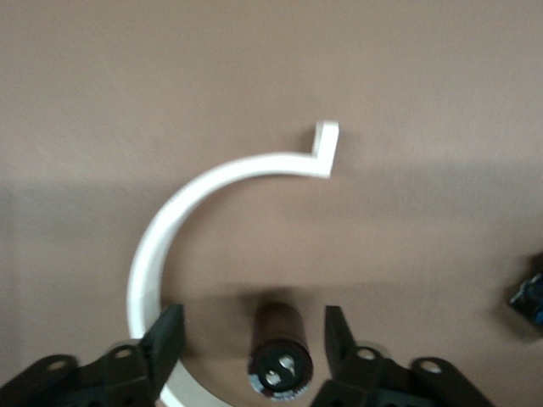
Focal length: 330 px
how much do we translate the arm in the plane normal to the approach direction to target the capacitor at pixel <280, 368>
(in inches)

0.5 in to the right and 0.1 in down

